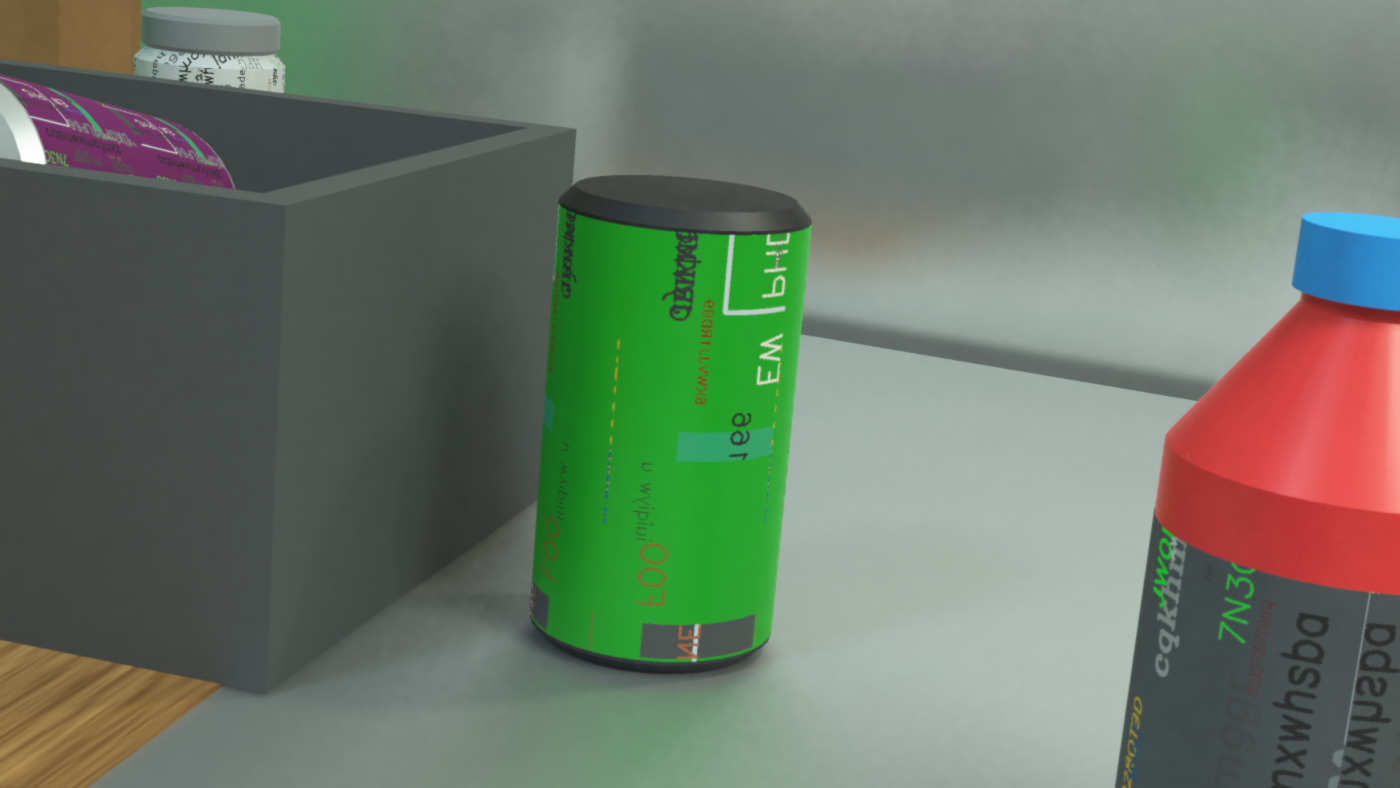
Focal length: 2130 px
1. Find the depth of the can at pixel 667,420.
roughly 535 millimeters
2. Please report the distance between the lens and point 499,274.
roughly 630 millimeters
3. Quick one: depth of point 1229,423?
roughly 395 millimeters
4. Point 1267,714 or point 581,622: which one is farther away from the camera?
point 581,622
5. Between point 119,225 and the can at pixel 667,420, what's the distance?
roughly 141 millimeters
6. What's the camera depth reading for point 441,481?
roughly 610 millimeters
